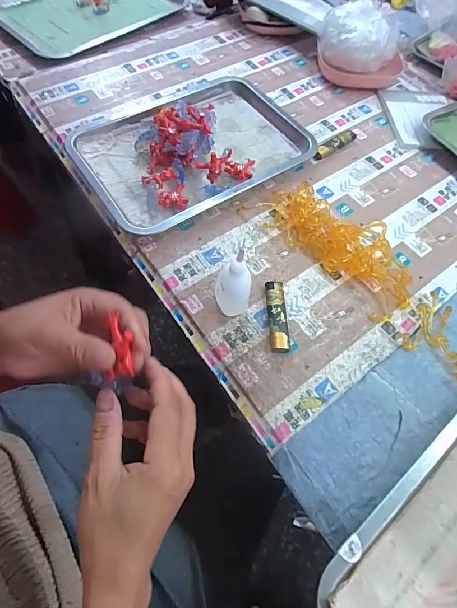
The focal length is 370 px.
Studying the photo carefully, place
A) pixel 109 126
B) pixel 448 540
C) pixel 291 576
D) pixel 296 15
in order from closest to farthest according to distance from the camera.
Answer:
pixel 448 540 < pixel 109 126 < pixel 296 15 < pixel 291 576

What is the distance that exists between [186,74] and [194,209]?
0.33 metres

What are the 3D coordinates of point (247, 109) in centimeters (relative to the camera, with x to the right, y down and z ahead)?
(2.8, -30.8, 56.1)

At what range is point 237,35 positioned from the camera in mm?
650

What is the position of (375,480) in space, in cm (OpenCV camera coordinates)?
(12.7, 15.0, 35.3)

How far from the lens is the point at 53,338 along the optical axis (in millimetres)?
274

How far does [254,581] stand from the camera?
0.90 metres

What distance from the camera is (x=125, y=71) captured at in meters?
0.58

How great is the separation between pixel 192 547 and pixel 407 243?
0.44m

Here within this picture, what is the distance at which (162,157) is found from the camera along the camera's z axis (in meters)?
0.48

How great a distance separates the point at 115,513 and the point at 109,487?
0.01 metres

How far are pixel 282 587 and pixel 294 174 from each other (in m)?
0.89

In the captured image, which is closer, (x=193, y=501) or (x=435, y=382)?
(x=435, y=382)

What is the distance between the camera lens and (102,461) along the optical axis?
25.7cm

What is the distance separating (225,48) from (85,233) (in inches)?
34.96

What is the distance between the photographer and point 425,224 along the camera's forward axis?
1.625ft

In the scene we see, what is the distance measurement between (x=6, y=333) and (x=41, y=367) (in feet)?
0.14

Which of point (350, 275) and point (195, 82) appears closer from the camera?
point (350, 275)

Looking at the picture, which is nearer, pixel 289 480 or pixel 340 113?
pixel 289 480

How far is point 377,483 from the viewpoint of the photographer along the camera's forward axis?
0.35 meters

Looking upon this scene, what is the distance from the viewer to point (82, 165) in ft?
1.53

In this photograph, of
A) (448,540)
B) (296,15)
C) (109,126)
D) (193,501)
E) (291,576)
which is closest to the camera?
(448,540)

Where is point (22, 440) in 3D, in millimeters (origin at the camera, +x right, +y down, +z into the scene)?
(-238, 154, 438)
